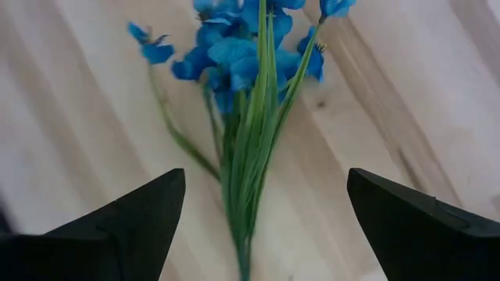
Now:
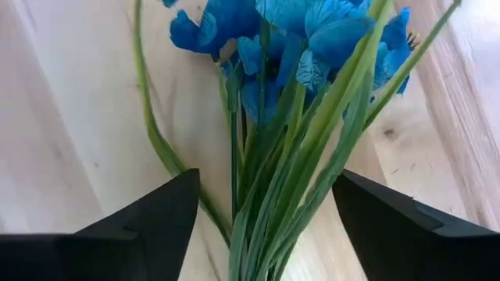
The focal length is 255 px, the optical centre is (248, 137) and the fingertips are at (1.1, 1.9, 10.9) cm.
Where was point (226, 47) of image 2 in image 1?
[203, 73]
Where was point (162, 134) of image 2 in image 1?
[175, 127]
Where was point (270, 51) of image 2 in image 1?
[224, 74]
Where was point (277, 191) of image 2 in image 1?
[239, 152]
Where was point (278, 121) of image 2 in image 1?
[234, 112]
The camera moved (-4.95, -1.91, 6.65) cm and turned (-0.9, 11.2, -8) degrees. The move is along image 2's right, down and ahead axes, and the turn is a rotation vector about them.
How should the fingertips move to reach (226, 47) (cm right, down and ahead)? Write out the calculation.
Match in image 1: (203, 73)
Lens distortion: small
Without the rotation = (203, 73) rotated by (0.9, -11.2, 8) degrees = (159, 56)
Shift in x = 159 - 226 = -67 px
Pixels from centre = 159 - 248 = -89 px
Depth = (focal length * move right - pixels from centre * move ahead) / shift = (255 * (-4.95) - (-89) * 6.65) / (-67) = (-1262.25 - (-591.85)) / (-67) = -670.4 / (-67) = 10.0 cm
Right of the camera = (x - centre x) * depth / focal length = (226 - 248) * 10.0 / 255 = -0.9 cm
Down from the camera = (y - centre y) * depth / focal length = (47 - 137) * 10.0 / 255 = -3.5 cm
From the fingertips = (right, down, depth) - fingertips = (-0.9, -3.5, 10.0) - (1.1, 1.9, 10.9) = (-2.0, -5.4, -0.9) cm
Between the fingers? no
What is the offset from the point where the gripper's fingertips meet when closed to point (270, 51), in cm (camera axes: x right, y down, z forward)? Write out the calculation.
Match in image 1: (224, 74)
Lens distortion: small
Without the rotation = (224, 74) rotated by (0.9, -11.2, 8) degrees = (182, 61)
Shift in x = 182 - 270 = -88 px
Pixels from centre = 182 - 248 = -66 px
Depth = (focal length * move right - pixels from centre * move ahead) / shift = (255 * (-4.95) - (-66) * 6.65) / (-88) = (-1262.25 - (-438.9)) / (-88) = -823.35 / (-88) = 9.4 cm
Right of the camera = (x - centre x) * depth / focal length = (270 - 248) * 9.4 / 255 = 0.8 cm
Down from the camera = (y - centre y) * depth / focal length = (51 - 137) * 9.4 / 255 = -3.2 cm
From the fingertips = (right, down, depth) - fingertips = (0.8, -3.2, 9.4) - (1.1, 1.9, 10.9) = (-0.3, -5.1, -1.5) cm
Between the fingers? no
